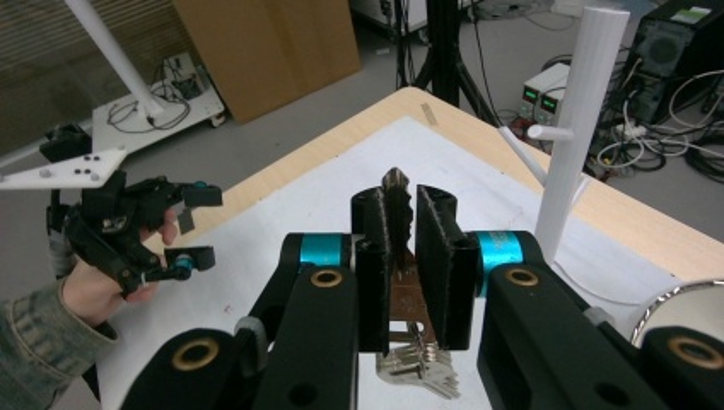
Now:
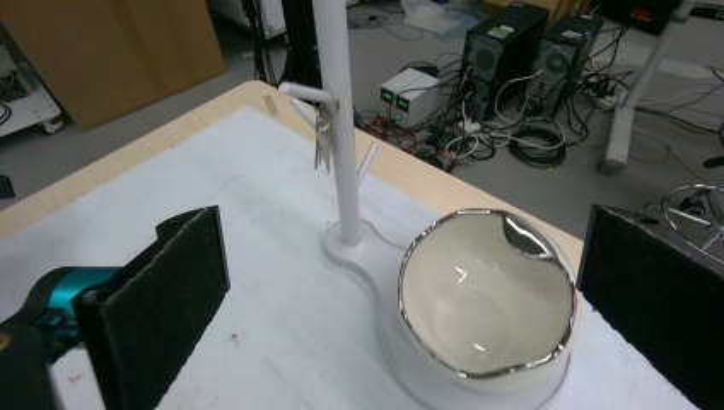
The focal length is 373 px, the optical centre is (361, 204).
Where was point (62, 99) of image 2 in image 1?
[225, 98]
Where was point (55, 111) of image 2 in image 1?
[220, 108]
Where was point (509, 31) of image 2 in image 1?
[704, 14]
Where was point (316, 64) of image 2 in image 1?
[457, 63]
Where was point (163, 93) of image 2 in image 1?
[304, 91]
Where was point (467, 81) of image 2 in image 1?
[633, 76]
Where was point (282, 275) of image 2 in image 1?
hidden
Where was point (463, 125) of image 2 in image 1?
[623, 129]
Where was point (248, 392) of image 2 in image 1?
out of view
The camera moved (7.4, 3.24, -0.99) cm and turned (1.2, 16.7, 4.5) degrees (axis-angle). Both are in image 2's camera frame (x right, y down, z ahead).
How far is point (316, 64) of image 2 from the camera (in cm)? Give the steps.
Match in image 1: (457, 63)
Lens distortion: small
Corrected for the turn = (457, 63) rotated by (-1.2, -16.7, -4.5) degrees = (335, 73)
Disparity in x = 335 - 316 = 19 px
Pixels from centre = 335 - 361 = -26 px
Depth = (focal length · move right - pixels from centre · move ahead) / disparity = (373 · 7.4 - (-26) · (-0.99)) / 19 = (2760.2 - 25.74) / 19 = 2734.46 / 19 = 143.9 cm
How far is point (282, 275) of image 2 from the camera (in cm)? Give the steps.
Match in image 1: hidden, so can't triangulate
Estimated depth ≈ 38.7 cm
